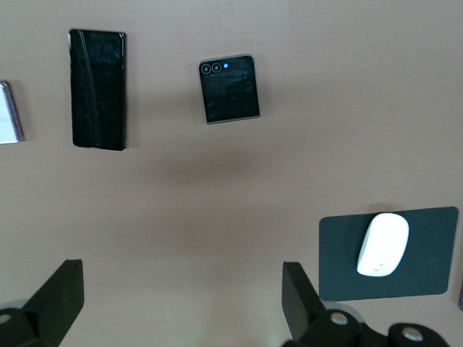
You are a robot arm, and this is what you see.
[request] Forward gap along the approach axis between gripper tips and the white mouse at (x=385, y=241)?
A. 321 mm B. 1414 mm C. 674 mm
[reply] A
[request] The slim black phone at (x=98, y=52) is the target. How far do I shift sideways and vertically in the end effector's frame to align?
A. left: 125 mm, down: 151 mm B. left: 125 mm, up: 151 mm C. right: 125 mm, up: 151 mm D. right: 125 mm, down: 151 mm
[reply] B
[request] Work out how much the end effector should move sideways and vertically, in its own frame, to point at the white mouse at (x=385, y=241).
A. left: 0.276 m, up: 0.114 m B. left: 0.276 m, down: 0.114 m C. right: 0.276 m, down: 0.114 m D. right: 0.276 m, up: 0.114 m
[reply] C
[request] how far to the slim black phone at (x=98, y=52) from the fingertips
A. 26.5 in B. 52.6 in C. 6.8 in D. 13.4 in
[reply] D
